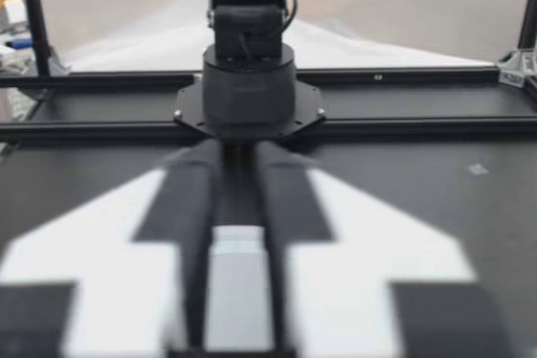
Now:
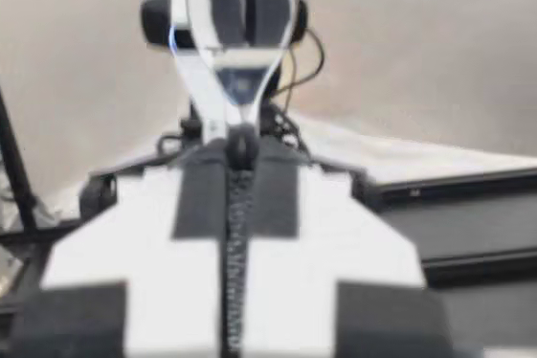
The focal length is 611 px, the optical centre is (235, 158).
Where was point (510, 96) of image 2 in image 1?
[469, 5]
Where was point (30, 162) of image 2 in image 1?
[49, 16]
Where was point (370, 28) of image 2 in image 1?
out of view
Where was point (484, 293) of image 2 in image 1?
[421, 145]
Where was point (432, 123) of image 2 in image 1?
[400, 27]
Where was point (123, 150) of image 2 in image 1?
[130, 19]
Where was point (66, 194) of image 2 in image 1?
[76, 52]
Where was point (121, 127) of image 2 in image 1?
out of view
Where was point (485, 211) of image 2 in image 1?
[434, 94]
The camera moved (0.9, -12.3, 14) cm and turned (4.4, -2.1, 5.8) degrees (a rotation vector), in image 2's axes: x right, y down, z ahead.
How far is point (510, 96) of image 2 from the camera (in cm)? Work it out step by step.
Match in image 1: (469, 5)
Lens distortion: small
Without the rotation = (469, 5) rotated by (-4.4, 2.1, -5.8) degrees = (476, 28)
Shift in y = 28 − 96 = -68 px
Pixels from centre = 28 − 158 = -130 px
Depth = (focal length × move down − pixels from centre × move ahead) / shift = (611 × (-12.3) − (-130) × 14) / (-68) = (-7515.3 − (-1820)) / (-68) = -5695.3 / (-68) = 83.8 cm
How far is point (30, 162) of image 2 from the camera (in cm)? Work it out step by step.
Match in image 1: (49, 16)
Lens distortion: small
Without the rotation = (49, 16) rotated by (-4.4, 2.1, -5.8) degrees = (65, 84)
Shift in y = 84 − 162 = -78 px
Pixels from centre = 84 − 158 = -74 px
Depth = (focal length × move down − pixels from centre × move ahead) / shift = (611 × (-12.3) − (-74) × 14) / (-78) = (-7515.3 − (-1036)) / (-78) = -6479.3 / (-78) = 83.1 cm
